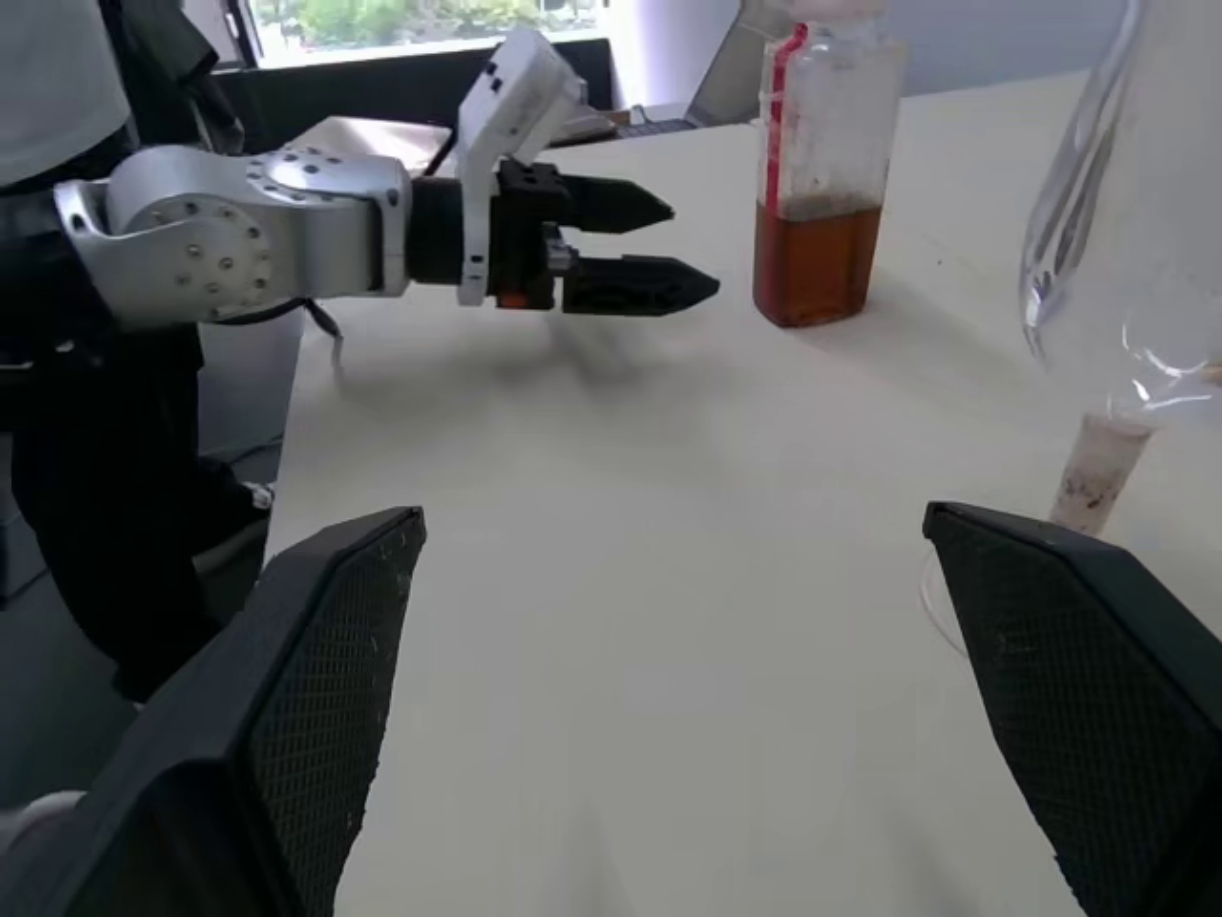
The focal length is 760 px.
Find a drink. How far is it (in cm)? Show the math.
Pixel: (812, 262)
Edge pixels: (757, 265), (871, 265)
Span in pixels = 871 − 757 = 114 px
Real span ≈ 6.1 cm
Depth = focal length × real span ÷ span in pixels = 760 × 6.1 ÷ 114 = 40.7 cm
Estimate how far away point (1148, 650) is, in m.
0.064
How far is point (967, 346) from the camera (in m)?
0.375
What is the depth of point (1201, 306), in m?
0.153
